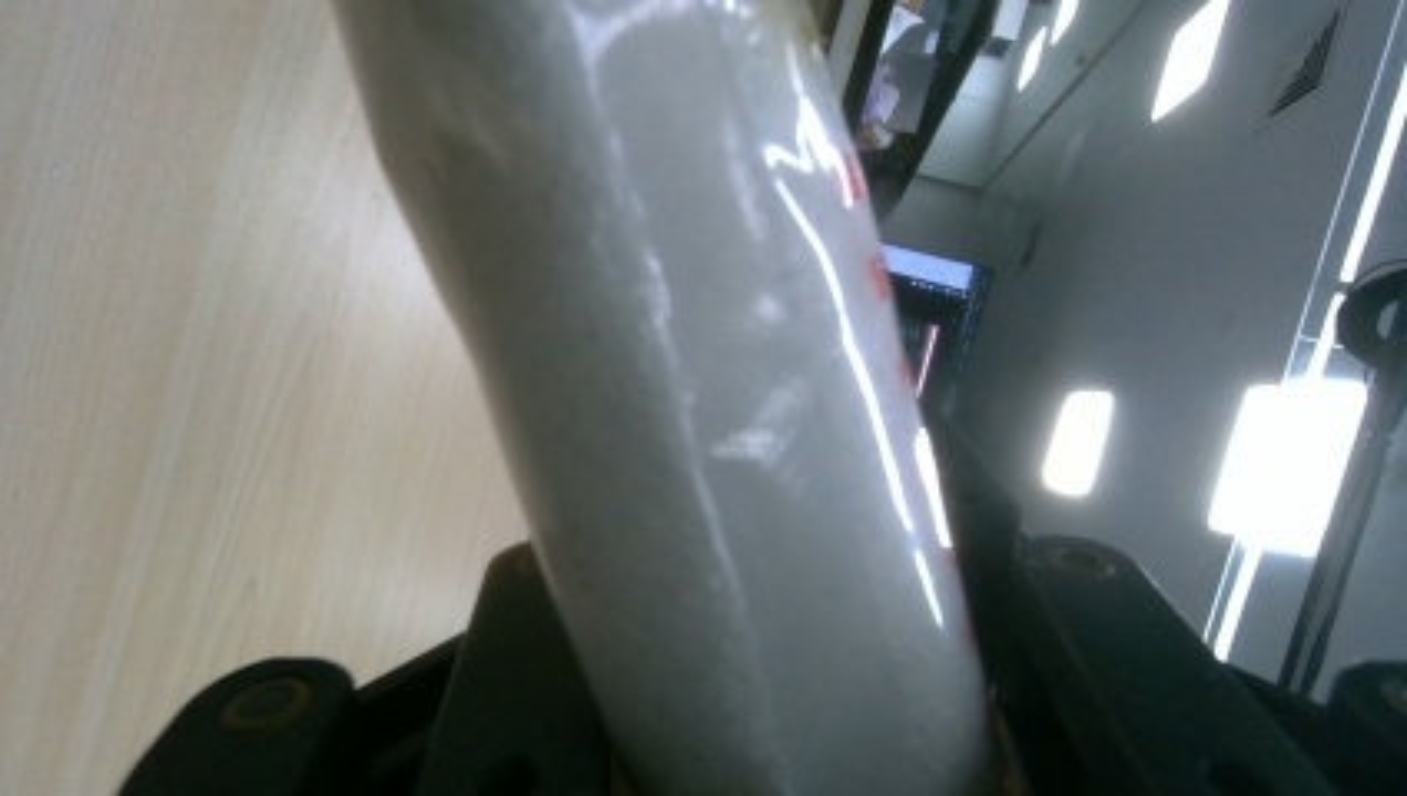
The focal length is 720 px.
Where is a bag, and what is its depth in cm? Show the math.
Position in the image: (698, 383)
Edges: (505, 445), (894, 322)
Span in the image = √((894 − 505)² + (445 − 322)²) = 408 px
Actual span ≈ 3.5 cm
Depth = focal length × actual span ÷ span in the image = 720 × 3.5 ÷ 408 = 6.2 cm
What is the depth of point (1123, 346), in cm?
316.6
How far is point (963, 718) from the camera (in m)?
0.06
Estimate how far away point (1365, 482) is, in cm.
162.1
